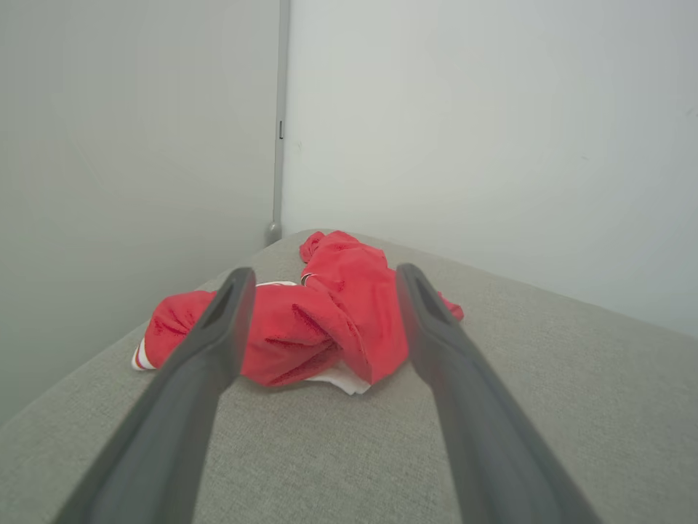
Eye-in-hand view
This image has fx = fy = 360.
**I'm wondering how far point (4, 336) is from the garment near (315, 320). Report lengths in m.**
about 0.412 meters

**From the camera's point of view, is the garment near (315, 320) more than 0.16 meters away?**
yes

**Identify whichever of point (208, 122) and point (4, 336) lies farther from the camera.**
point (208, 122)

